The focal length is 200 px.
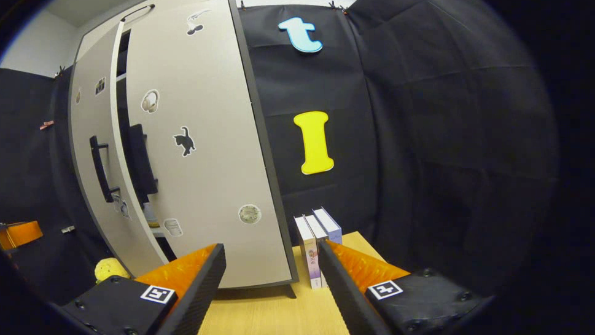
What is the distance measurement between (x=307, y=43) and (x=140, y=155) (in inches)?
35.29

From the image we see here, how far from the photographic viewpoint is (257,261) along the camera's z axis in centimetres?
37.8

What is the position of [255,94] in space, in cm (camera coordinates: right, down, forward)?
(-7.0, -14.4, 31.6)

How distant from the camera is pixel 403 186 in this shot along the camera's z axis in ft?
2.71

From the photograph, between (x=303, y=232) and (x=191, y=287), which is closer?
(x=191, y=287)

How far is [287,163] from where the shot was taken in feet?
2.61

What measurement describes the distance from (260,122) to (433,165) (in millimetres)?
708

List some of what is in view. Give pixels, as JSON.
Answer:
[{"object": "yellow plush toy", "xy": [108, 268]}, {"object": "wooden table", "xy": [272, 331]}]

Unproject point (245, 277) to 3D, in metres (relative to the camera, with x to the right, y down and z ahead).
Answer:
(-0.110, 0.296, 0.381)

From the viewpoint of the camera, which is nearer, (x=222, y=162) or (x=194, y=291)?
(x=194, y=291)

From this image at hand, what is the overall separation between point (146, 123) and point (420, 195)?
3.200 ft

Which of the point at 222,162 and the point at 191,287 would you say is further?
the point at 222,162

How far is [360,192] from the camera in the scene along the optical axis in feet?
3.05

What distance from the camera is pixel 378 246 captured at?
99.2 centimetres

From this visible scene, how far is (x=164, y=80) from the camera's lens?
0.27 metres

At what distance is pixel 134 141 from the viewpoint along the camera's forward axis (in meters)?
0.24

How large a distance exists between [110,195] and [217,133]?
0.716ft

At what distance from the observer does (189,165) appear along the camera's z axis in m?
0.31
